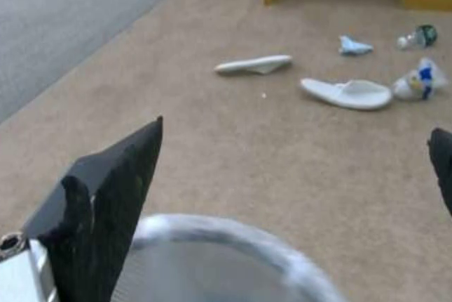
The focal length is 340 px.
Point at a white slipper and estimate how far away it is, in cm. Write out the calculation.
Position in the image: (360, 95)
Edge pixels: (309, 93), (392, 95)
Apparent size = √((392 - 309)² + (95 - 93)²) = 83 px
Actual size ≈ 23.0 cm
Distance = focal length × actual size / apparent size = 340 × 23.0 / 83 = 94.2 cm
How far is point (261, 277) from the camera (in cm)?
26.3
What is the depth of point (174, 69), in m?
1.158
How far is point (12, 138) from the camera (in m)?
0.873
